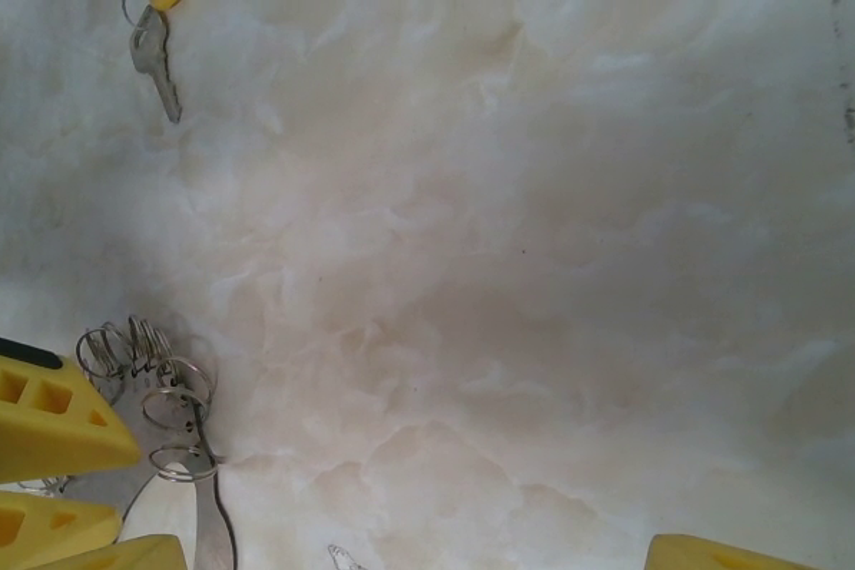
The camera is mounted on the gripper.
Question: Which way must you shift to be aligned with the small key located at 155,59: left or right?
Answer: left

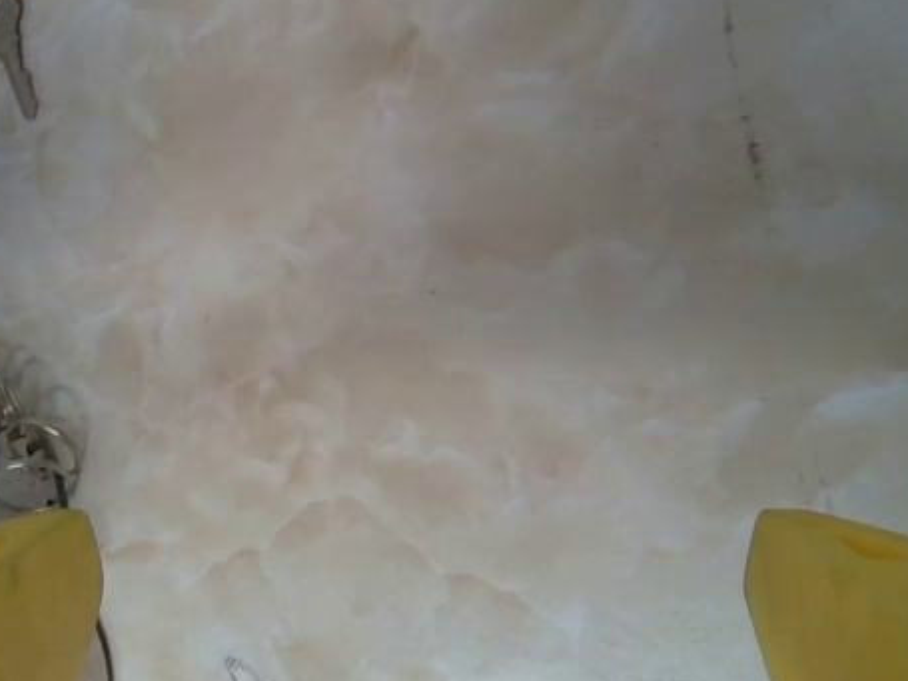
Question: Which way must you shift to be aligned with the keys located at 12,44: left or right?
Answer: left

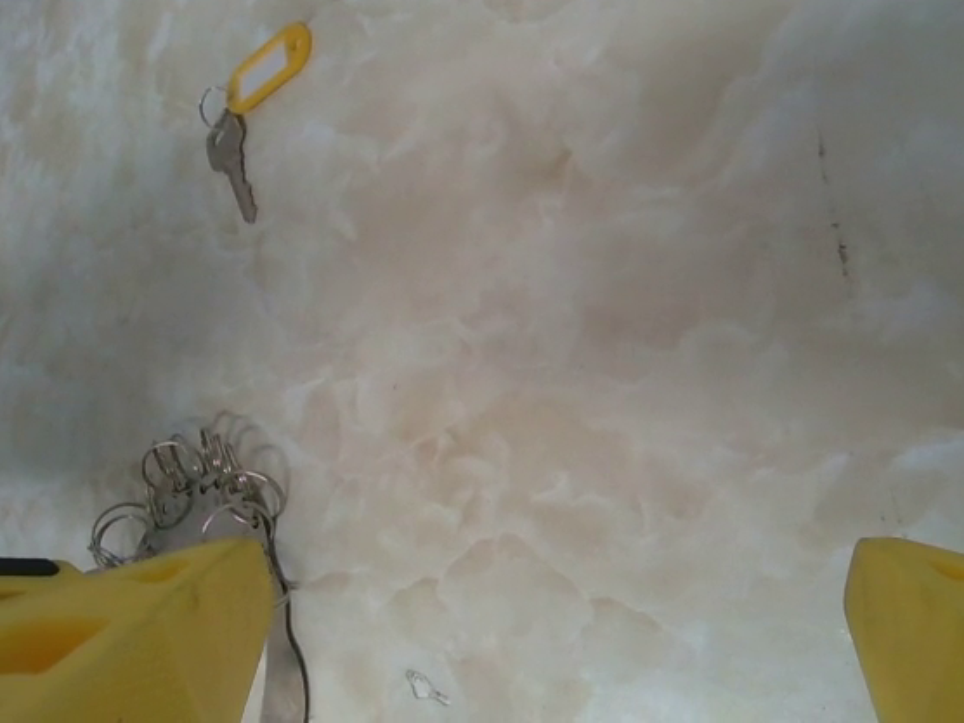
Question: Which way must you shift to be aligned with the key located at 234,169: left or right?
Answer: left

